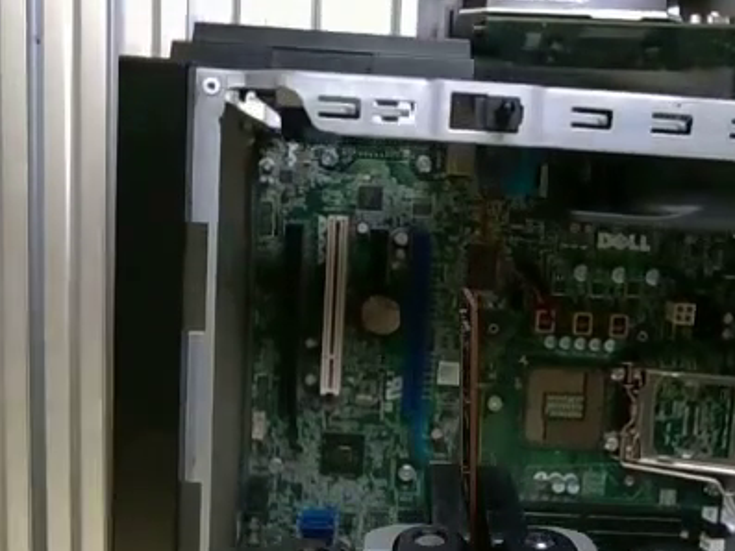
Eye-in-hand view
Prompt: depth check: point (x=132, y=200) beyond point (x=650, y=296)? Return JSON.
Response: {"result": false}

Prompt: I'd like the distance from the camera to point (x=8, y=21). I need it in cm. Roughly is fine. Return JSON.
Response: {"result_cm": 37}

Prompt: How far is point (x=132, y=200) from point (x=180, y=352) in cm? Roughly is fine. Return JSON.
Response: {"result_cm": 4}

